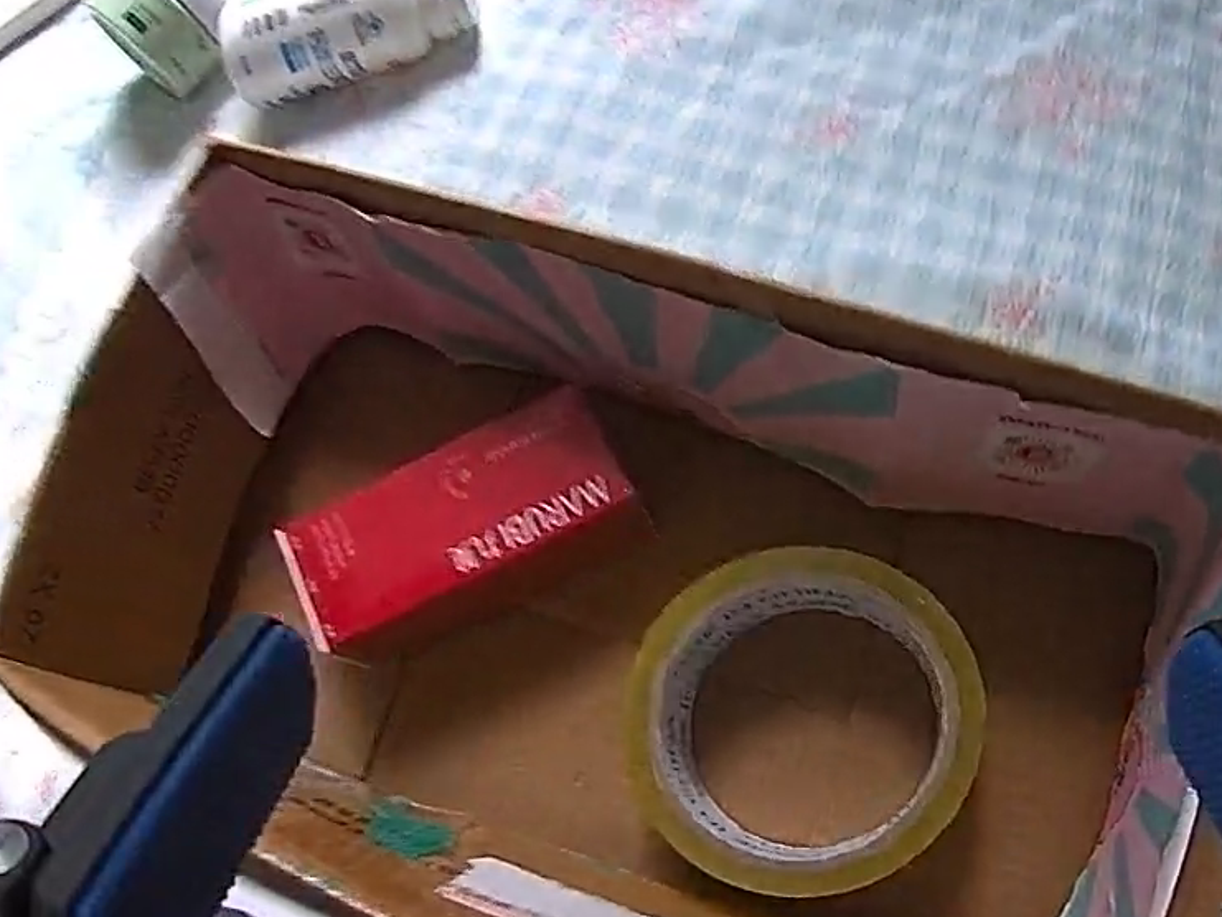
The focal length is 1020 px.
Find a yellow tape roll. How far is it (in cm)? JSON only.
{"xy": [746, 594], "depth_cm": 26.9}
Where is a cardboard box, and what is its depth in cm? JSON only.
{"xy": [507, 766], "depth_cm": 28.7}
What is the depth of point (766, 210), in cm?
36.2
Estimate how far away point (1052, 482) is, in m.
0.270
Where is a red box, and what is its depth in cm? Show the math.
Pixel: (507, 505)
Edge pixels: (421, 457), (496, 610)
Apparent size = √((496 - 421)² + (610 - 457)²) = 170 px
Physical size ≈ 5.0 cm
Depth = focal length × physical size / apparent size = 1020 × 5.0 / 170 = 30.0 cm
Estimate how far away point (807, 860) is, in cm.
23.7
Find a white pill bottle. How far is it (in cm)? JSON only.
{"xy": [324, 35], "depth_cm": 37.3}
